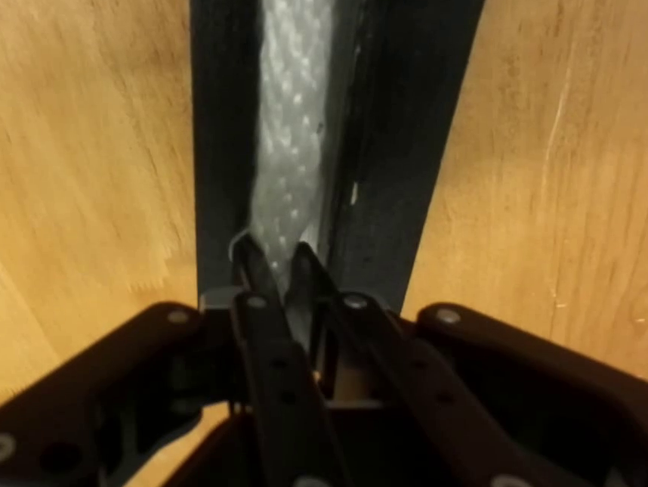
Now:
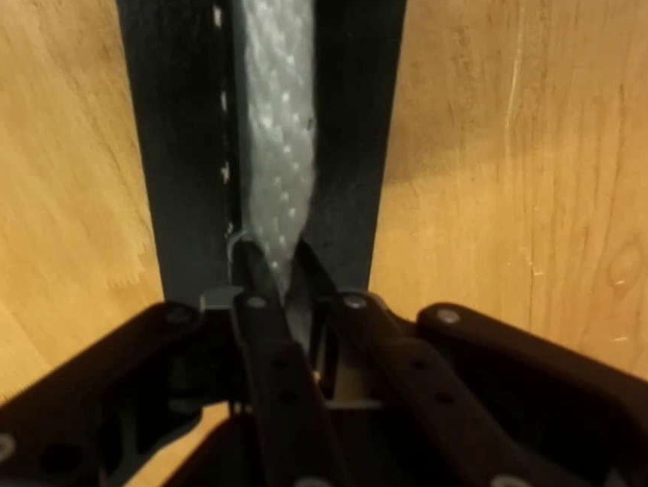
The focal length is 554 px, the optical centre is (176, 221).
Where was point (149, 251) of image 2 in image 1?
[176, 256]
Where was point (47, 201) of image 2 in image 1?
[80, 200]
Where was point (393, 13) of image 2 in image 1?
[467, 40]
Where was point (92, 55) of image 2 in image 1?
[143, 58]
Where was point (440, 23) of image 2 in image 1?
[492, 52]
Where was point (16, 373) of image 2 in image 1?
[27, 369]
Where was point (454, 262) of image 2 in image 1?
[479, 288]
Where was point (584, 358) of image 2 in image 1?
on the gripper
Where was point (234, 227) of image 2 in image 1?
moved
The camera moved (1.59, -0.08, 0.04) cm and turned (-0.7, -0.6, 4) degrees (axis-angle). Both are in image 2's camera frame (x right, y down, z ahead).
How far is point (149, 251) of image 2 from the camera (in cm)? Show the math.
Same point in image 1: (176, 256)
Lens distortion: small
Corrected for the turn = (176, 256) rotated by (0.7, 0.6, -4) degrees = (184, 249)
Shift in x = 184 - 149 = 35 px
Pixels from centre = 184 - 176 = 8 px
Depth = (focal length * move right - pixels from centre * move ahead) / shift = (554 * 1.59 - 8 * 0.04) / 35 = (880.86 - 0.32) / 35 = 880.54 / 35 = 25.2 cm
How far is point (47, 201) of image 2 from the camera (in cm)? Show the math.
Same point in image 1: (80, 200)
Lens distortion: small
Corrected for the turn = (80, 200) rotated by (0.7, 0.6, -4) degrees = (84, 200)
Shift in x = 84 - 47 = 37 px
Pixels from centre = 84 - 176 = -92 px
Depth = (focal length * move right - pixels from centre * move ahead) / shift = (554 * 1.59 - (-92) * 0.04) / 37 = (880.86 - (-3.68)) / 37 = 884.54 / 37 = 23.9 cm
